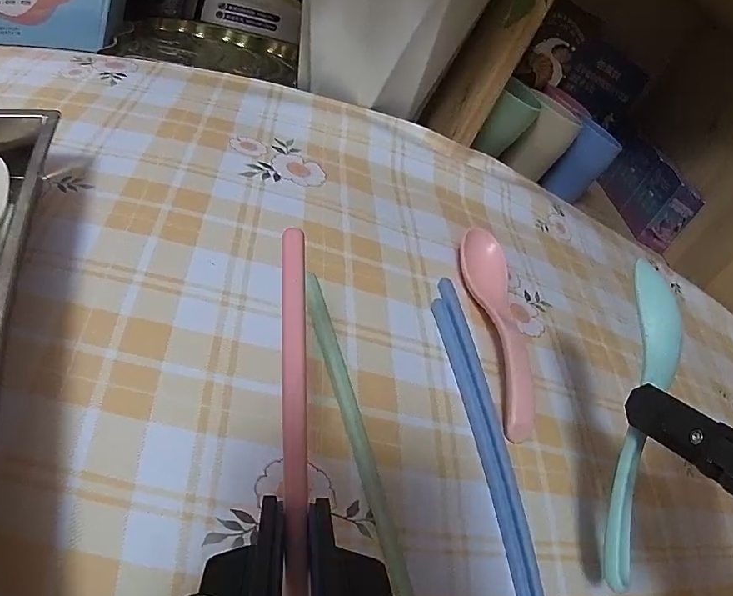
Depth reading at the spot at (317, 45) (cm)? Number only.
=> 43
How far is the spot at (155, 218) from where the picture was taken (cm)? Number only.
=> 25
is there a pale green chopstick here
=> yep
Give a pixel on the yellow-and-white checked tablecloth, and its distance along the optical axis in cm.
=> (147, 292), 22 centimeters
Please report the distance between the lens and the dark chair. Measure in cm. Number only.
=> no dark chair in this image
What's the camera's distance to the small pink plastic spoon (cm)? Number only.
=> 28
